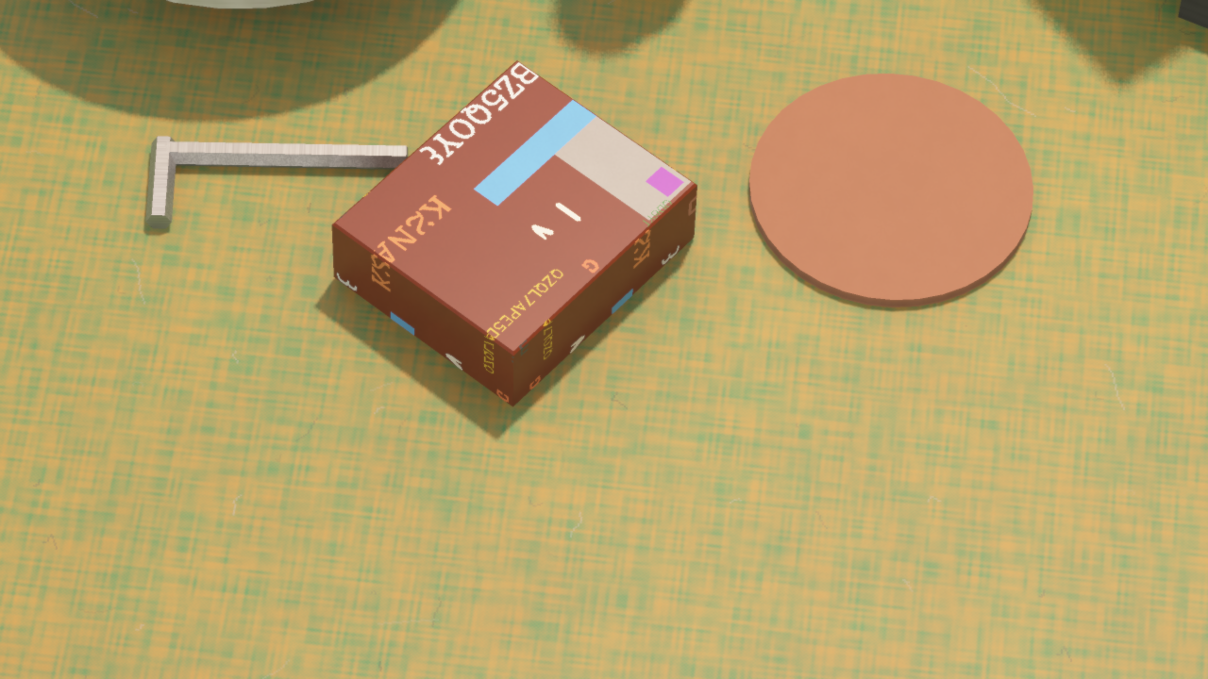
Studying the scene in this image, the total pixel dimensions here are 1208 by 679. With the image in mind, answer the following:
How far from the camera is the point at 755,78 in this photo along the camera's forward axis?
156.8cm

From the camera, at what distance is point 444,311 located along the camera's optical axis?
1.480 meters

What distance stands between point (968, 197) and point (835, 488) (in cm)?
11.8

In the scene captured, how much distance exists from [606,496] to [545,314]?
0.191 ft

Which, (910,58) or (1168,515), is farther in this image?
(910,58)

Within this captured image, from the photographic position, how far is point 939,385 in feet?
4.919

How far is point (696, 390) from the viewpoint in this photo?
1496 mm

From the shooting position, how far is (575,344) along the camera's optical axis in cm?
150.1

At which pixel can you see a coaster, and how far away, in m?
[891,190], 1.538 m

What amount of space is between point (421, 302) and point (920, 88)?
0.617 feet

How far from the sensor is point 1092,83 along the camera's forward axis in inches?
61.79

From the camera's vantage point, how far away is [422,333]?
1500 millimetres

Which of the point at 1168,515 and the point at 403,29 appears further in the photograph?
the point at 403,29

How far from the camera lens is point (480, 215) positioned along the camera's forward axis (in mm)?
1497

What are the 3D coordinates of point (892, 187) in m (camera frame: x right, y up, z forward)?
(0.091, 0.048, 1.538)

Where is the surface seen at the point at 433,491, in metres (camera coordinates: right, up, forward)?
(-0.052, -0.046, 1.472)

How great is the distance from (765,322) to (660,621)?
115 mm
